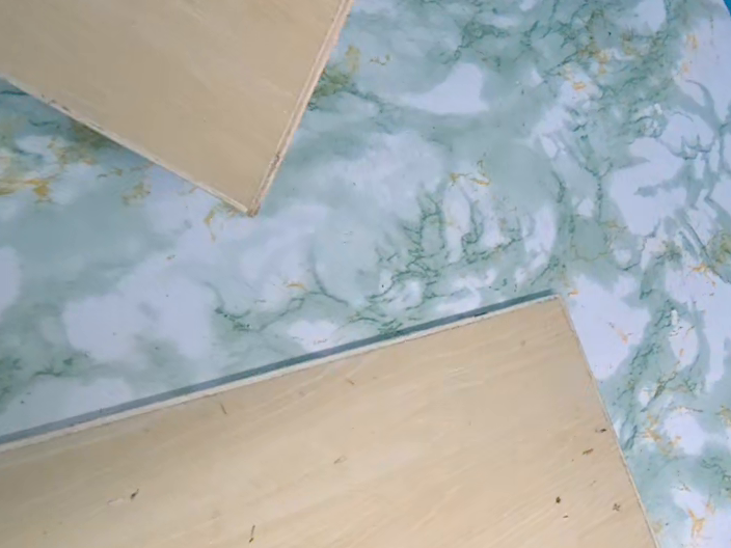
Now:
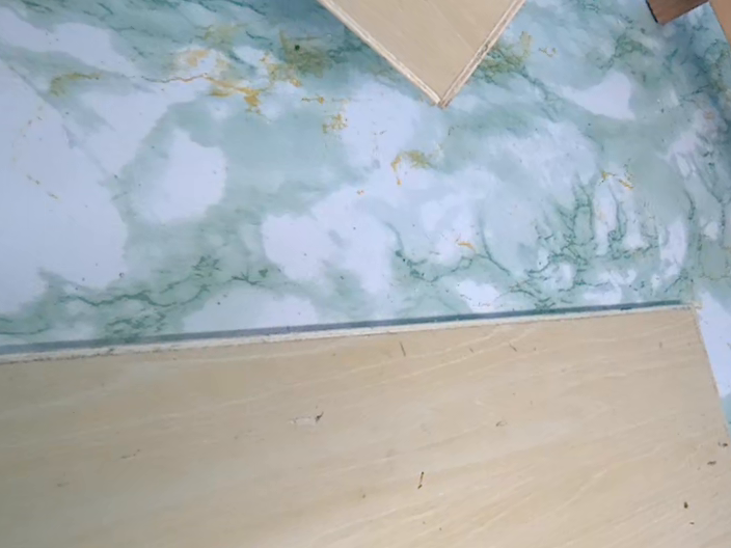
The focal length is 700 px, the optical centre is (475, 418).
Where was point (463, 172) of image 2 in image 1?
[288, 211]
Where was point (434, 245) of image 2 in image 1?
[259, 293]
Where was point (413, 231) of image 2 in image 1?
[234, 284]
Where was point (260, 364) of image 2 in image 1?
[67, 455]
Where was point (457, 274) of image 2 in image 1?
[287, 317]
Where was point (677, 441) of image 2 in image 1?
[545, 438]
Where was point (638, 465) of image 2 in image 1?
[499, 471]
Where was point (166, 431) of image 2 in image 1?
out of view
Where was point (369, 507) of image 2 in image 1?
out of view
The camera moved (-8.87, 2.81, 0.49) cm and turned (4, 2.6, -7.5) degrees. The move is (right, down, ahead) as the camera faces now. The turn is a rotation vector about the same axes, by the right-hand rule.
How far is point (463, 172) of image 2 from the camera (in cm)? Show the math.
In image 1: (288, 211)
Lens distortion: small, but non-square pixels can throw off triangulation
Depth by eye ≈ 33.3 cm
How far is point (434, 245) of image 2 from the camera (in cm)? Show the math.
In image 1: (259, 293)
Lens distortion: small, but non-square pixels can throw off triangulation
Depth by eye ≈ 31.2 cm
